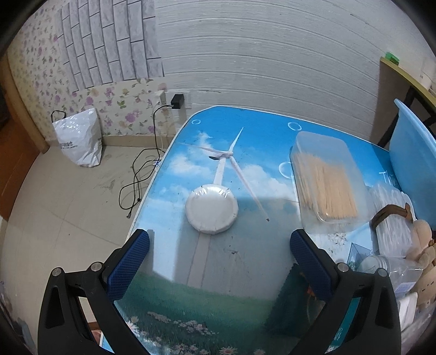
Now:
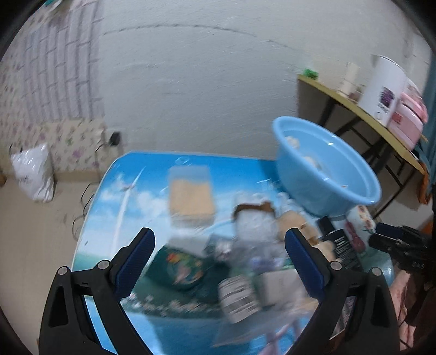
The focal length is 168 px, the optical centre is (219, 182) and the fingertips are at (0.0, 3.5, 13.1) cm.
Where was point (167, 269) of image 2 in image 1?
[307, 309]
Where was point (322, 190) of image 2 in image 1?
out of view
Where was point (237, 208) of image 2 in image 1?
[384, 210]
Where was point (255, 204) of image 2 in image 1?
[400, 208]
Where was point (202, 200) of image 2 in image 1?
[341, 193]
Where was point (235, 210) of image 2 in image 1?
[381, 214]
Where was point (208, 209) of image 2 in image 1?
[350, 208]
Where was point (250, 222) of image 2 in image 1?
[396, 232]
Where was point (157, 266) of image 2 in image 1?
[285, 304]
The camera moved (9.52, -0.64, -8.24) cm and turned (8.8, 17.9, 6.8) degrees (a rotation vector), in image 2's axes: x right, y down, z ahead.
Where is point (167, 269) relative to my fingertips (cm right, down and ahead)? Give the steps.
Match in image 1: (307, 309)
Lens distortion: too large to triangulate
Estimated depth ≈ 15.5 cm
Right of the camera ≈ -5.5 cm
Down from the camera ≈ 9.1 cm
Offset = (right, down, depth) − fingertips = (-5.5, 9.1, 15.5) − (0.0, 3.5, 13.1) = (-5.5, 5.6, 2.4) cm
Between the fingers? no
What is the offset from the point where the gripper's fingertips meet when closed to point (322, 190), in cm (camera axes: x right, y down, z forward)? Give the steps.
Match in image 1: out of view, so can't triangulate
Estimated depth ≈ 20.1 cm
Right of the camera ≈ 14.3 cm
Down from the camera ≈ 1.0 cm
Offset = (right, down, depth) − fingertips = (14.3, 1.0, 20.1) − (0.0, 3.5, 13.1) = (14.3, -2.5, 7.0) cm
Between the fingers? no
